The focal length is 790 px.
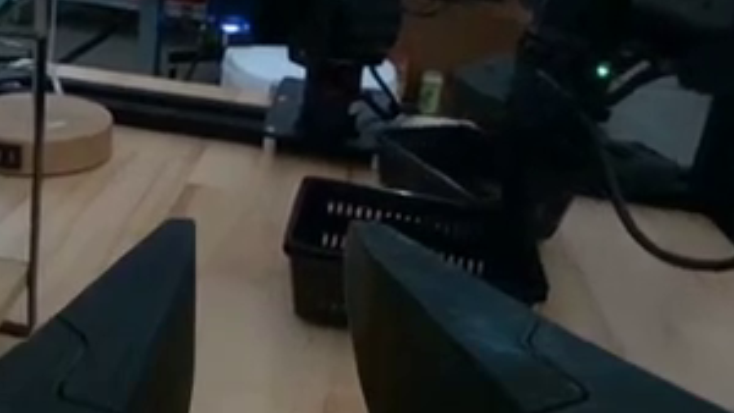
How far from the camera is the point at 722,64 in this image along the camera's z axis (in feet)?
1.696

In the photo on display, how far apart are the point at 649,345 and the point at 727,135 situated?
1.004 ft

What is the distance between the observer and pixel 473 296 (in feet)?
0.280

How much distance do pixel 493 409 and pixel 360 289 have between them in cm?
3.3

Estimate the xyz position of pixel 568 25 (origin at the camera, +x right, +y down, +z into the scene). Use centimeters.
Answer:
(13.5, -12.5, 56.6)

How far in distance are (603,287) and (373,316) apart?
0.610 m

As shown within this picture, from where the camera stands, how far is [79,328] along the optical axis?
70 mm

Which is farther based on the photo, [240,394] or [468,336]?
[240,394]

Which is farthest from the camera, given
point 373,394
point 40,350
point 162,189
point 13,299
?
point 162,189

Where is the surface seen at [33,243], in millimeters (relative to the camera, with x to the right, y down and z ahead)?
(-201, 24, 456)

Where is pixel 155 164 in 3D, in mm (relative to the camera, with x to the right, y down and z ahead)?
(-204, -39, 744)

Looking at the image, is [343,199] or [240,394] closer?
[240,394]

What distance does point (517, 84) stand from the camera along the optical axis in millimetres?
586

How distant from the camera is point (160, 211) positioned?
648mm

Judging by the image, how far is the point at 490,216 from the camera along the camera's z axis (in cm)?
62.1

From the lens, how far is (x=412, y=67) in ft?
10.192

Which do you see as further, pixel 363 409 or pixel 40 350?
pixel 363 409

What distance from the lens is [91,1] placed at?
12.689 ft

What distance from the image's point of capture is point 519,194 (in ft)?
2.019

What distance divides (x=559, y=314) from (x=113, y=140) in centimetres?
44.5

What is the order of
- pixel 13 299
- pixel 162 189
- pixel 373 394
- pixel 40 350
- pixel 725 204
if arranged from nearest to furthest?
pixel 40 350, pixel 373 394, pixel 13 299, pixel 162 189, pixel 725 204

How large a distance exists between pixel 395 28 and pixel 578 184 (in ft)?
0.809
